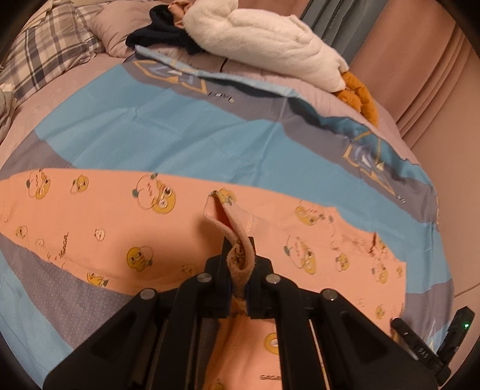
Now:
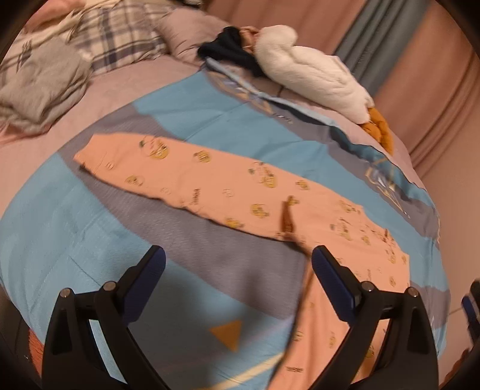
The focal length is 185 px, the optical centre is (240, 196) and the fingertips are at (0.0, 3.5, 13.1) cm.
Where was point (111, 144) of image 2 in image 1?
[7, 191]
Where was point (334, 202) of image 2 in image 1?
[287, 213]
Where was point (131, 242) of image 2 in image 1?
[25, 301]
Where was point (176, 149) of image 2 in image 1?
[57, 180]
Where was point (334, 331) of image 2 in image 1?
out of view
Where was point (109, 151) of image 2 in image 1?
[6, 200]
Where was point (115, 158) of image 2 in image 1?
[9, 208]
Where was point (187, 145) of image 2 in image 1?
[69, 172]
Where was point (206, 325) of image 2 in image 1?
out of view
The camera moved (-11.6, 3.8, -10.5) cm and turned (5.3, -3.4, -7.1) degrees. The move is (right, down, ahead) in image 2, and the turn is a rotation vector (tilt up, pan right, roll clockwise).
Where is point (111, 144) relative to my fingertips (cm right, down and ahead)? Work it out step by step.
Match in image 1: (7, 191)
Lens distortion: too large to triangulate
Depth by eye ≈ 20.7 cm
Right of the camera ≈ -18.4 cm
Down from the camera ≈ -7.4 cm
From the fingertips = (right, down, depth) - fingertips = (-18.4, -7.4, 20.7) - (0.0, 3.5, 13.1) = (-18.4, -10.9, 7.6) cm
Between the fingers? no
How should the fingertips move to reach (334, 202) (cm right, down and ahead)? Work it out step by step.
Match in image 1: (287, 213)
Lens distortion: too large to triangulate
Depth by eye ≈ 32.7 cm
Right of the camera ≈ 18.4 cm
Down from the camera ≈ 1.2 cm
From the fingertips = (right, down, depth) - fingertips = (18.4, 1.2, 32.7) - (0.0, 3.5, 13.1) = (18.4, -2.3, 19.6) cm
Between the fingers? no
